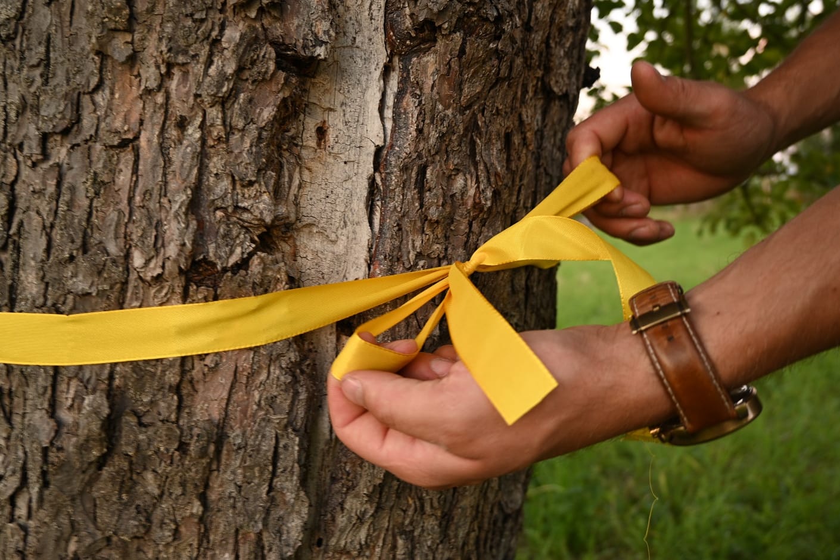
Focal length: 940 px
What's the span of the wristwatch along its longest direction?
72 millimeters
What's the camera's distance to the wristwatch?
403 millimeters
